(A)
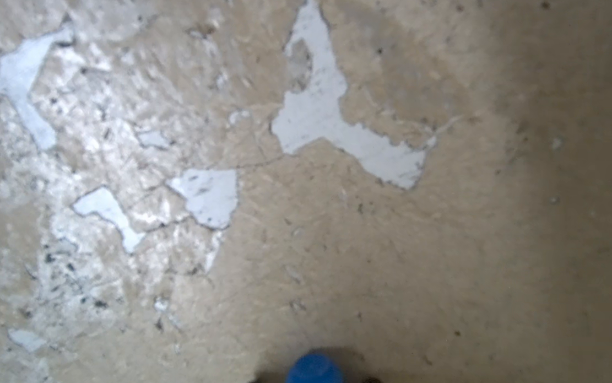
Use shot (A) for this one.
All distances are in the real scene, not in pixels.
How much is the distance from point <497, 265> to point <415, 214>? 0.9 inches
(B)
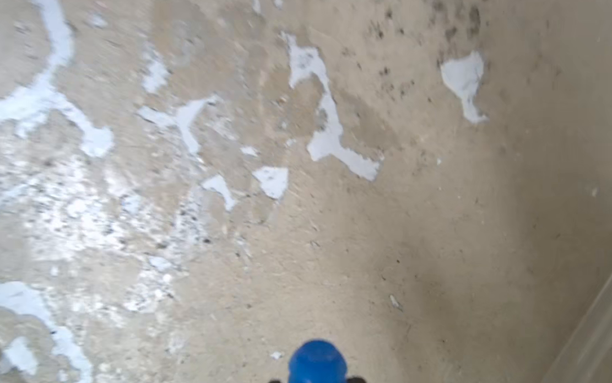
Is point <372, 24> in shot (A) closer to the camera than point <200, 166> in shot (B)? yes
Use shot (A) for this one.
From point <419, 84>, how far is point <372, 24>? 0.6 inches
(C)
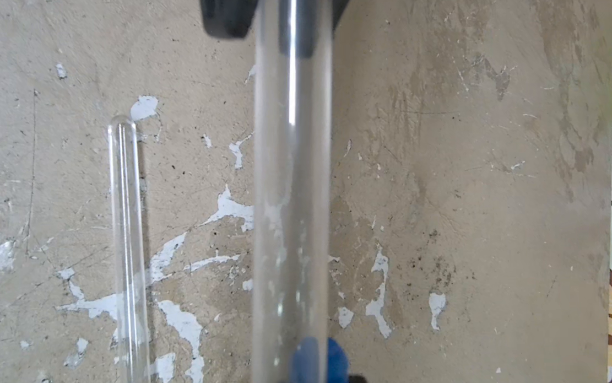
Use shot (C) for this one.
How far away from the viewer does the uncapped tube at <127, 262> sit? 8.2 inches
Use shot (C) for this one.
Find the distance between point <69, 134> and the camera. 7.8 inches
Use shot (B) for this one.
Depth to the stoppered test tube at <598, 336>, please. 7.4 inches
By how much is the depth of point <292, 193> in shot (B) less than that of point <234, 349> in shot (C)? 2.9 inches
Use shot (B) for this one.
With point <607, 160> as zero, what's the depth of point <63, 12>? -1.2 inches
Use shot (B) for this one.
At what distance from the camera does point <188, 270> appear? 6.4 inches
